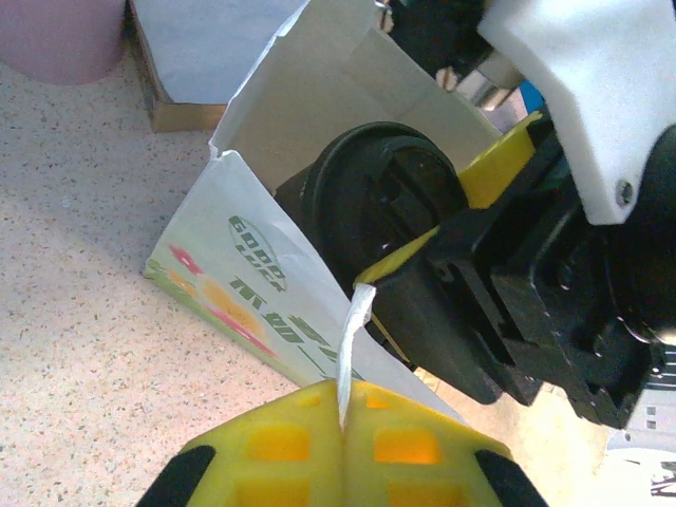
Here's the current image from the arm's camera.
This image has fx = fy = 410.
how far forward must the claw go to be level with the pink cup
259mm
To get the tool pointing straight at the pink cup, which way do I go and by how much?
208mm left / 75mm up
